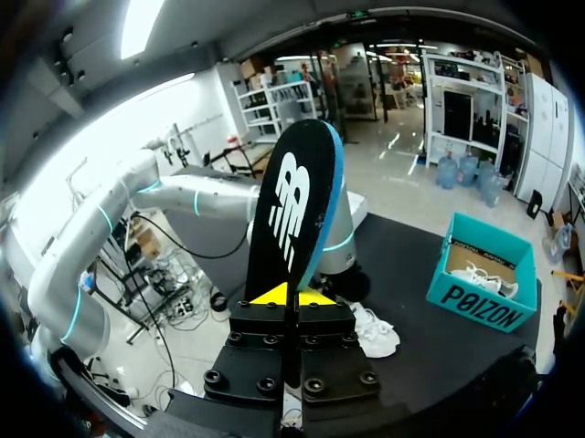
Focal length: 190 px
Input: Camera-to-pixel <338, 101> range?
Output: 3.31m
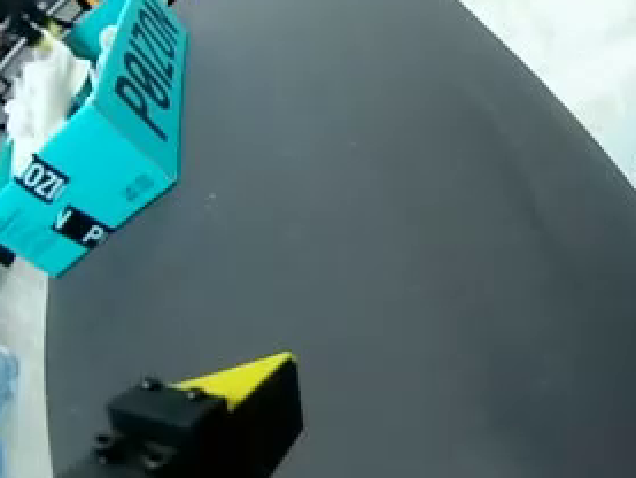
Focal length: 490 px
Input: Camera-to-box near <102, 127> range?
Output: 0.50m
